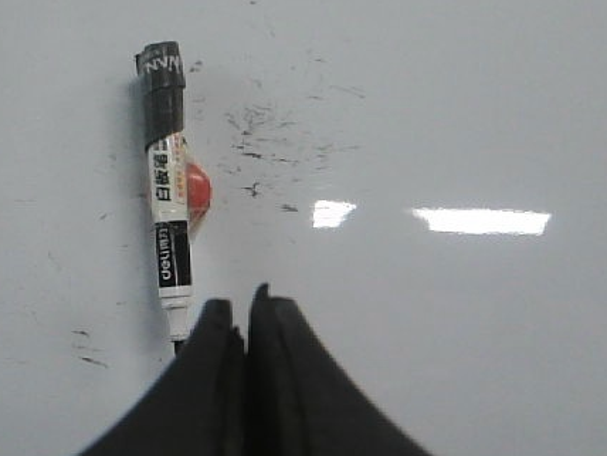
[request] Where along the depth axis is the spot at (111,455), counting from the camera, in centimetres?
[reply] That's 7.2 centimetres.
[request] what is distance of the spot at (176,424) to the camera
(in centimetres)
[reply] 8.0 centimetres, roughly.
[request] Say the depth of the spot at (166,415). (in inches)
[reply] 3.2 inches, roughly.
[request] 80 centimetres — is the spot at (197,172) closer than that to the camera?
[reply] yes
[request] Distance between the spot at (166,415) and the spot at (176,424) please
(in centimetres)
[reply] approx 0.3 centimetres
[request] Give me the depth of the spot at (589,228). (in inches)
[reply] 13.4 inches from the camera.
